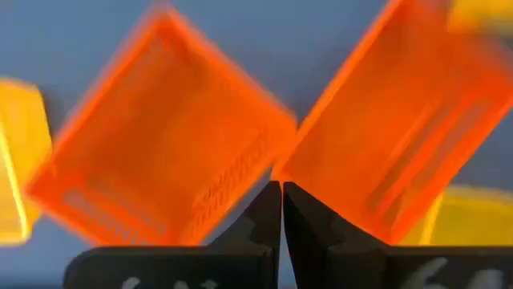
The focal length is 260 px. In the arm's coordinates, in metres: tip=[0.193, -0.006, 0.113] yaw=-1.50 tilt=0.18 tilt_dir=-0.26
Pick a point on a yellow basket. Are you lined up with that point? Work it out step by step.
Yellow basket: pixel (26, 143)
Spot straight below the gripper: (268, 158)
Offset right in the image ~ -0.164 m
Offset up in the image ~ 0.012 m
Image right, in the arm's axes = (cos(yaw), sin(yaw)) = (cos(-1.50), sin(-1.50)) = (0.071, -0.997)
Image up, in the arm's axes = (-sin(yaw), cos(yaw)) = (0.997, 0.071)
Move = offset right * image right + offset up * image up = -0.164 * (0.071, -0.997) + 0.012 * (0.997, 0.071) = (0.000, 0.164) m
Target = tip + move = (0.193, -0.006) + (0.000, 0.164) = (0.193, 0.158) m
Distance to move = sqrt(0.000**2 + 0.164**2) = 0.164 m
Lined up (within 0.02 m)? 0.164 >= 0.02, so no
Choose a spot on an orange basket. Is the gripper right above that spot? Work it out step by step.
Orange basket: pixel (177, 133)
Spot straight below the gripper: (268, 158)
Offset right in the image ~ -0.070 m
Offset up in the image ~ 0.012 m
Image right, in the arm's axes = (cos(yaw), sin(yaw)) = (cos(-1.50), sin(-1.50)) = (0.071, -0.997)
Image up, in the arm's axes = (-sin(yaw), cos(yaw)) = (0.997, 0.071)
Move = offset right * image right + offset up * image up = -0.070 * (0.071, -0.997) + 0.012 * (0.997, 0.071) = (0.007, 0.071) m
Target = tip + move = (0.193, -0.006) + (0.007, 0.071) = (0.200, 0.065) m
Distance to move = sqrt(0.007**2 + 0.071**2) = 0.071 m
Lined up (within 0.02 m)? 0.071 >= 0.02, so no
